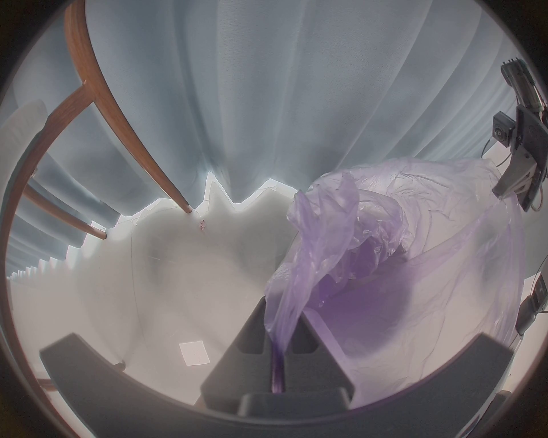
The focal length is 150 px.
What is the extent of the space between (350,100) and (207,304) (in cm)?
52.8

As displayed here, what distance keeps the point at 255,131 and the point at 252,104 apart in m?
0.057

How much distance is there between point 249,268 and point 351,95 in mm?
431

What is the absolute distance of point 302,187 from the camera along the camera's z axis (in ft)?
1.422

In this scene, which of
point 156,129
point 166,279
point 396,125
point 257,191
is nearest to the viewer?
point 156,129

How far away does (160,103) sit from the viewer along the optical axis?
0.146 metres

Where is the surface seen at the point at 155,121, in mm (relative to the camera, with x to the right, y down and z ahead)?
(-174, -142, 156)

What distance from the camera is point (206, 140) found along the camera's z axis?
1.002 feet

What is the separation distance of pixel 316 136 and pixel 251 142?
13.7 cm

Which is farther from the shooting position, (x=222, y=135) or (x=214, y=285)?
(x=214, y=285)

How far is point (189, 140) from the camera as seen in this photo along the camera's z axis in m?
0.249

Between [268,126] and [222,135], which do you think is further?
[268,126]

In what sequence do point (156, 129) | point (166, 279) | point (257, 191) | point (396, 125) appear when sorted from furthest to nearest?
1. point (257, 191)
2. point (166, 279)
3. point (396, 125)
4. point (156, 129)

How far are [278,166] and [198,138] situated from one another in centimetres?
22.3

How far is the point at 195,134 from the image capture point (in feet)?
0.849

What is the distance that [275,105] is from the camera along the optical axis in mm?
227

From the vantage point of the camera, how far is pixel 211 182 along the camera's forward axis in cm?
45.1

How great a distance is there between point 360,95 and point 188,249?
0.503 meters

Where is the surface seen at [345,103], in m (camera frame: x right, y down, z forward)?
(0.122, -0.198, 0.198)

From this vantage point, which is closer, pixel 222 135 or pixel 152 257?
pixel 222 135

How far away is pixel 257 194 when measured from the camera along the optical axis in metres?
0.466

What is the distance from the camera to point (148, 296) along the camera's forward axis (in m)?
0.293

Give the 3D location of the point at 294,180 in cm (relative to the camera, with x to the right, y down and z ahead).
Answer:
(6.1, -11.3, 42.6)
